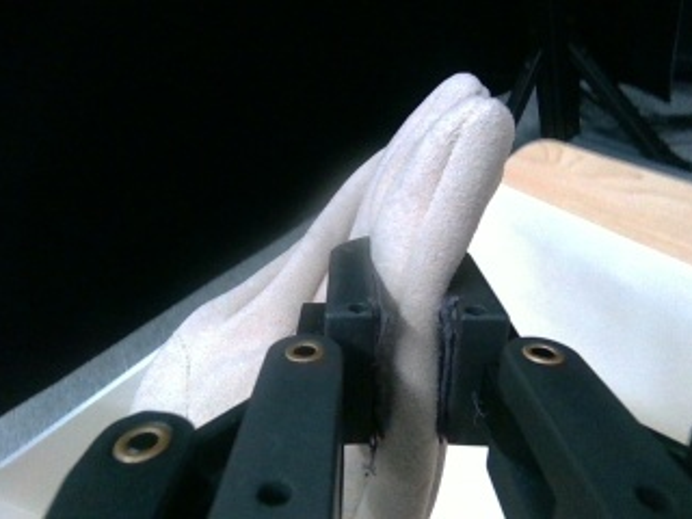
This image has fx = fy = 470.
How far is it from the garment at pixel [444, 163] over to the table at pixel [671, 204]?
=> About 36.4 centimeters, straight-line.
Give an estimate of the distance between the surface at [403, 394] and the surface at [409, 336].
=> It's about 1.0 centimeters.
Which is closer to the camera if you compare the garment at pixel [444, 163] and the table at pixel [671, 204]?
=> The garment, it seems.
What's the depth to the surface at [539, 210]?
=> Somewhere near 20.9 centimeters.
How far away does the surface at [403, 394] sit from the point where this was shot?
=> 8.3 centimeters.
So is the surface at [522, 167] further from the camera than 30 centimeters, would you say?
=> yep
